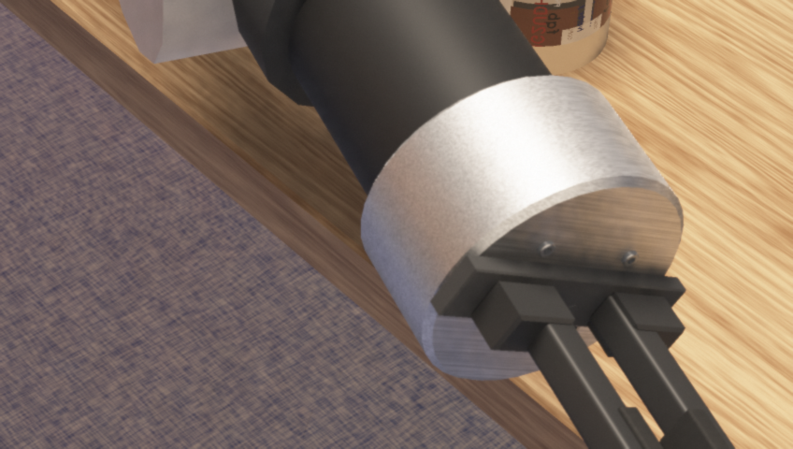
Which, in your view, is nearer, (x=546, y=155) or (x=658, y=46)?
(x=546, y=155)

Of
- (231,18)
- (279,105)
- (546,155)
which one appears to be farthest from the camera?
(279,105)

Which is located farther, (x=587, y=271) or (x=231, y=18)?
(x=231, y=18)

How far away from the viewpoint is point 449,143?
1.737 ft

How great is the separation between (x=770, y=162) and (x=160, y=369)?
108.9 centimetres

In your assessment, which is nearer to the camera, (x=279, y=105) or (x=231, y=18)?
(x=231, y=18)

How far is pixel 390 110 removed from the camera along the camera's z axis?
1.819ft

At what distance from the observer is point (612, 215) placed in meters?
0.53

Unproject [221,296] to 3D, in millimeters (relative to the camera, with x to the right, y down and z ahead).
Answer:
(-164, 68, 1855)

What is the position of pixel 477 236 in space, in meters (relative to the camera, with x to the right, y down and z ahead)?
(0.021, 0.003, 0.515)

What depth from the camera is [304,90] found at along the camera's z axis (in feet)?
1.97

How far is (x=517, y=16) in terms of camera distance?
30.84 inches

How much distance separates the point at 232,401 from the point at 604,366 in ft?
3.61

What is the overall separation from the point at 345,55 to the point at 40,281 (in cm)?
133.5

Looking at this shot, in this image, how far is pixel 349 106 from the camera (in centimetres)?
56.8

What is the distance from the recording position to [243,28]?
0.61 meters

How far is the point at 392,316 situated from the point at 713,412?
0.412ft

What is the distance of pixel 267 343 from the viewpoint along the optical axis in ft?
5.95

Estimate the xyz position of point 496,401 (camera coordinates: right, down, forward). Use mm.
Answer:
(35, 62, 694)

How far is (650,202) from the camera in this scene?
53.4cm

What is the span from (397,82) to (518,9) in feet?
0.77

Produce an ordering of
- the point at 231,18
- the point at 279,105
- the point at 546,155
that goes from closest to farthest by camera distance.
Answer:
the point at 546,155 < the point at 231,18 < the point at 279,105

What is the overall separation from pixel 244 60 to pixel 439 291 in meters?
0.31
